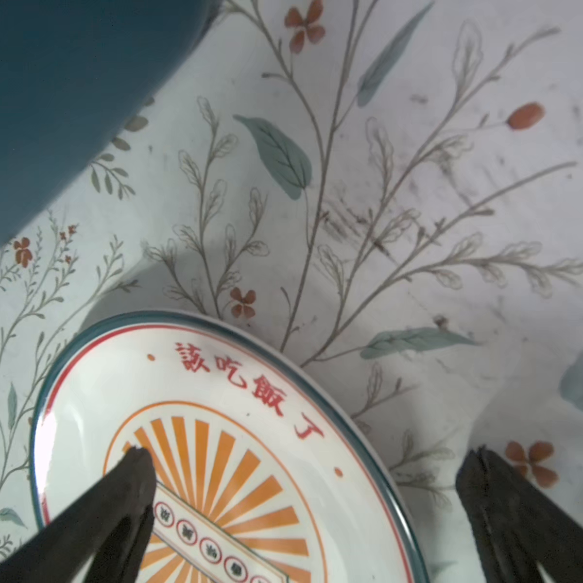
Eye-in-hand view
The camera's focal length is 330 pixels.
Judging by the wrist camera, the tool tip reaches alignment with the plate at x=278, y=501 by moving down.
Ignoring sideways offset, the plate at x=278, y=501 is ahead of the fingertips along the approach axis by 13 millimetres.
